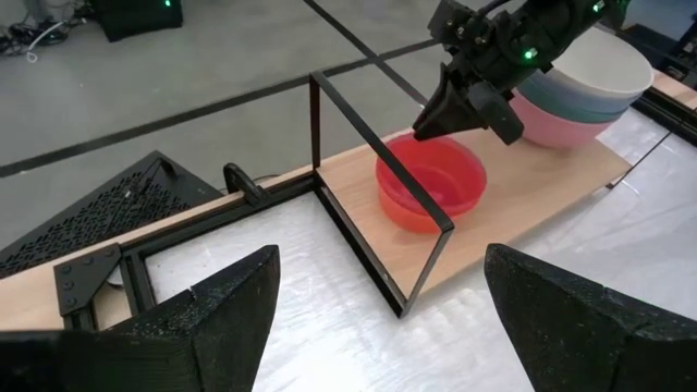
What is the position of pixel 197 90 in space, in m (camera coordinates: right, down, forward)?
(-0.823, -0.577, 1.869)

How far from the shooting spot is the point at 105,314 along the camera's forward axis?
351mm

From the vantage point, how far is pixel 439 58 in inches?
88.78

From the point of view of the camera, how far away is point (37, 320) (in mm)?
337

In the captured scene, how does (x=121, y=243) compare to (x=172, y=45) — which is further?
(x=172, y=45)

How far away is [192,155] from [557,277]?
1718 millimetres

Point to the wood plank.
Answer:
(546, 207)

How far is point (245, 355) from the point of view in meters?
0.080

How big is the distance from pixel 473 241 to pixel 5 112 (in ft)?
7.349

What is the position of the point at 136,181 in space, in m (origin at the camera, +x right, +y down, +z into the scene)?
(-0.483, -0.040, 0.784)

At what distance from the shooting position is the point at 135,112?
1732 millimetres

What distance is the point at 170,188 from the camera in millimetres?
797

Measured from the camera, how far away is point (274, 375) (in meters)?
0.341

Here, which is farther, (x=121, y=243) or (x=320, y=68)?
(x=320, y=68)

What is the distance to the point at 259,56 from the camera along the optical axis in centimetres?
209.7

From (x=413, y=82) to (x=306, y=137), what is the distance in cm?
78.2

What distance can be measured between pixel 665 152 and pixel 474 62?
50.4cm

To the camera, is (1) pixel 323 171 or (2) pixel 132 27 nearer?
(1) pixel 323 171
